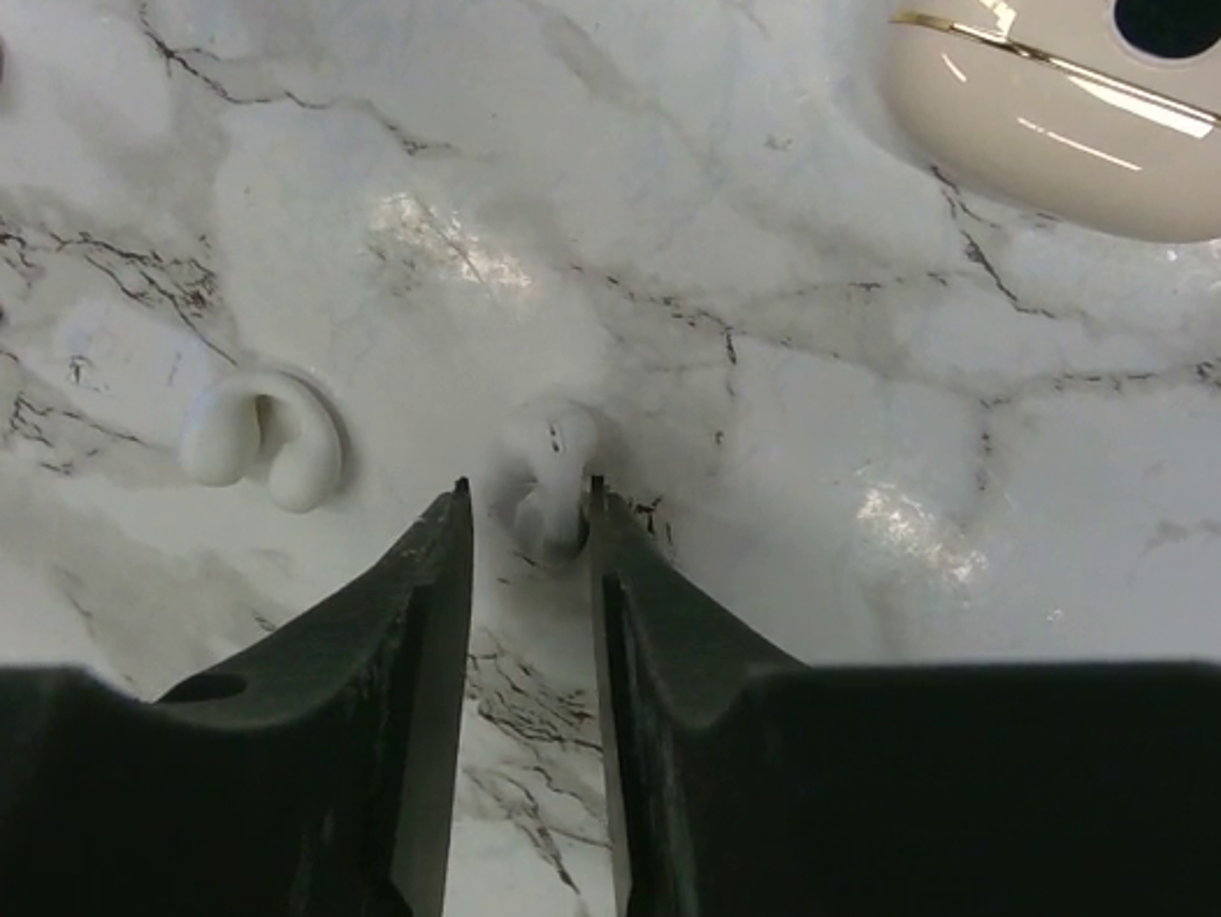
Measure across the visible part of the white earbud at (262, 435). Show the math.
True size: about 2.6 cm
Opposite edges: (191, 413), (340, 459)
Size in the image = sqrt((340 - 191)^2 + (459 - 413)^2) = 156 px
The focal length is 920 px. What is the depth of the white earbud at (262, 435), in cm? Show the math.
Distance = focal length * true size / size in the image = 920 * 2.6 / 156 = 15.3 cm
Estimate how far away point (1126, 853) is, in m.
0.030
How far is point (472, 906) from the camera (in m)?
0.191
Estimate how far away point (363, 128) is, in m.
0.145
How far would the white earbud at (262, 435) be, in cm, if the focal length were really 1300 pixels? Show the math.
Distance = focal length * true size / size in the image = 1300 * 2.6 / 156 = 21.7 cm
